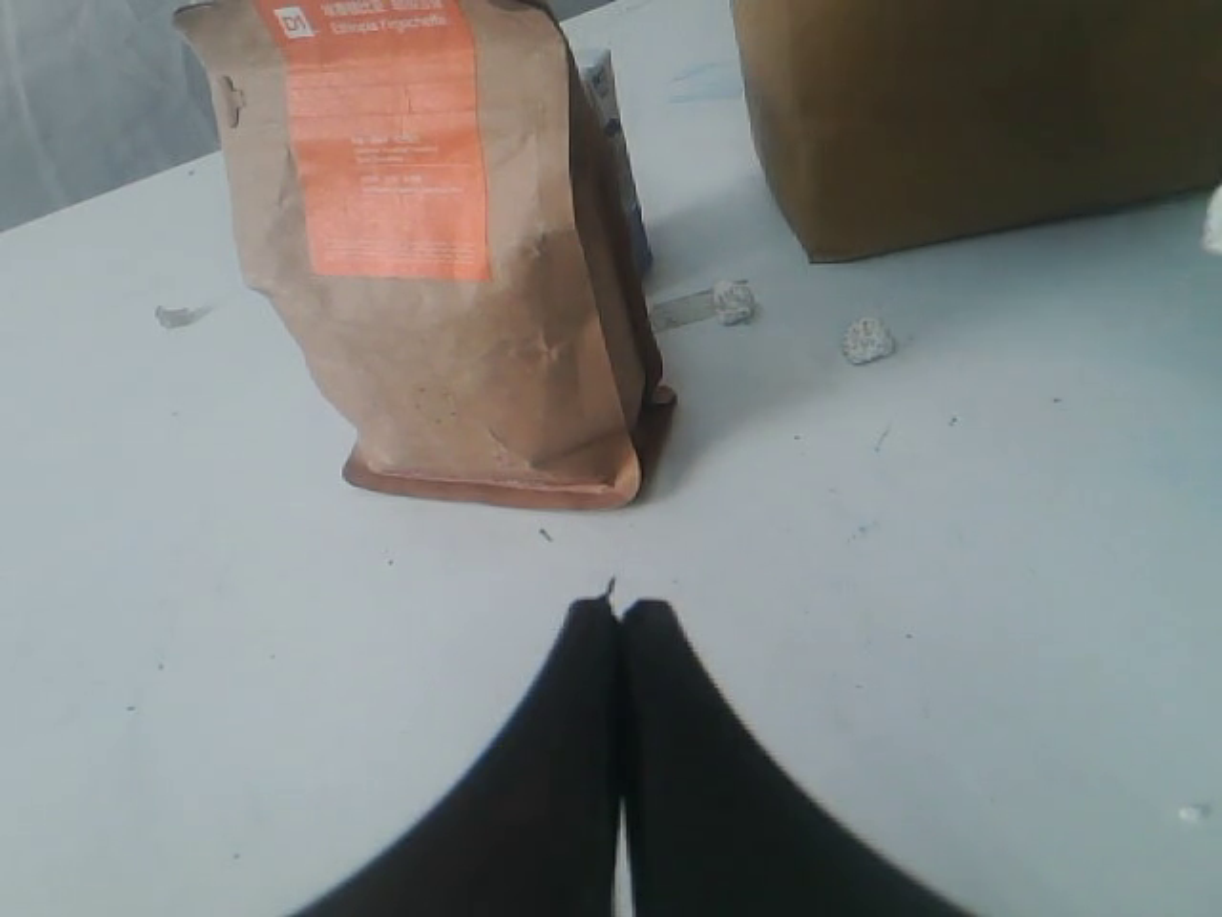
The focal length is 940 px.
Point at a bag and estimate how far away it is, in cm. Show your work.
Position in the image: (430, 224)
Edge pixels: (265, 293), (617, 198)
Apparent size = √((617 - 265)² + (293 - 198)²) = 365 px
Actual size ≈ 10.5 cm
Distance from the camera = focal length · actual size / apparent size = 940 · 10.5 / 365 = 27.0 cm
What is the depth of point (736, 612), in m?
0.283
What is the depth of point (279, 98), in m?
0.248
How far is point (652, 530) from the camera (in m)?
0.315
